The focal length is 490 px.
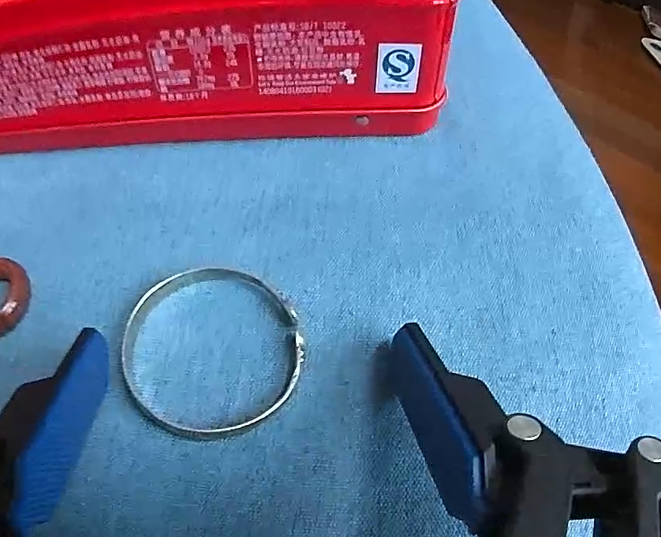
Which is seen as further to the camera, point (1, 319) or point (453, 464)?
point (1, 319)

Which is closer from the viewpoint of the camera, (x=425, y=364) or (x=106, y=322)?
(x=425, y=364)

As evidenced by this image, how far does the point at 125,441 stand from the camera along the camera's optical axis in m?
0.109

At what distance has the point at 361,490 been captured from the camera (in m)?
0.106

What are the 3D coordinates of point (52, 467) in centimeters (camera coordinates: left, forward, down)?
(4.8, 7.2, 3.8)

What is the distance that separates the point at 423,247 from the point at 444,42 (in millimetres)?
68

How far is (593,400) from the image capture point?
0.119m

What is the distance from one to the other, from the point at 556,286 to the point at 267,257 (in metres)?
0.090

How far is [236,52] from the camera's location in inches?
5.54

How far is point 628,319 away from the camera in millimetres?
133

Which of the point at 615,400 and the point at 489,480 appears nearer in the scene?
the point at 489,480

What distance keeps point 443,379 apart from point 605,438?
0.203 feet

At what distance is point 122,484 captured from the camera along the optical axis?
4.03 inches

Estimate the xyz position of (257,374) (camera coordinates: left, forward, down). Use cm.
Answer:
(1.8, 12.2, 2.7)

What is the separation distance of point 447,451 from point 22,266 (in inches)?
5.37

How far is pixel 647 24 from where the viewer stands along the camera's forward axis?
1.377 m

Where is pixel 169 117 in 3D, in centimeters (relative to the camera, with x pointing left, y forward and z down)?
(5.6, 15.9, -5.4)

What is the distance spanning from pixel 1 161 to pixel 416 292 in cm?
17.0

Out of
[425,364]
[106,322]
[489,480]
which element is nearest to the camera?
[489,480]

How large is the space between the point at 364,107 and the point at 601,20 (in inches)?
69.31

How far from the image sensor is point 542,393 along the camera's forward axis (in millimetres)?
121

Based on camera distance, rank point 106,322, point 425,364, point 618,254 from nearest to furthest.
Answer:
point 425,364 → point 106,322 → point 618,254

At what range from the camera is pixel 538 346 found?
0.129 metres
